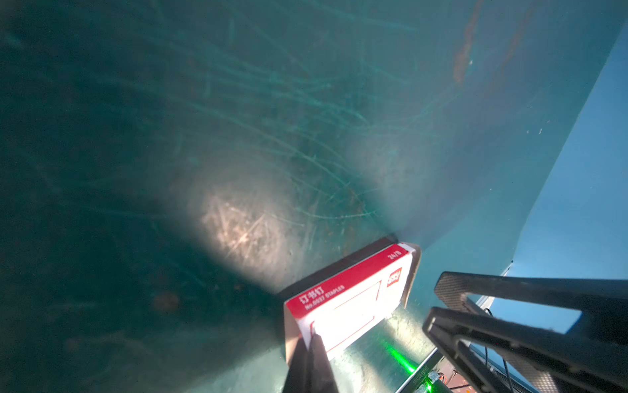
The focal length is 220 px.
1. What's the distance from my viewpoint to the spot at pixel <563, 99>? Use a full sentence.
The spot at pixel <563, 99> appears at a camera distance of 20.8 cm.
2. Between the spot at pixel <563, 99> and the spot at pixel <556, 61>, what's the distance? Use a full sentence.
The vector from the spot at pixel <563, 99> to the spot at pixel <556, 61> has a length of 7.2 cm.
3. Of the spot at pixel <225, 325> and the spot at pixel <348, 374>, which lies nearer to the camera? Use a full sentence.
Comparing the spot at pixel <225, 325> with the spot at pixel <348, 374>, the nearer to the camera is the spot at pixel <225, 325>.
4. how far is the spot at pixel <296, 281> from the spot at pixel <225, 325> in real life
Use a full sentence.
The vector from the spot at pixel <225, 325> to the spot at pixel <296, 281> has a length of 2.7 cm.
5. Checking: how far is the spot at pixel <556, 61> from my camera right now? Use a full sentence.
The spot at pixel <556, 61> appears at a camera distance of 16.1 cm.
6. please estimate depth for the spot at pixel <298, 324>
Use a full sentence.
The z-distance from the camera to the spot at pixel <298, 324> is 7.8 cm.
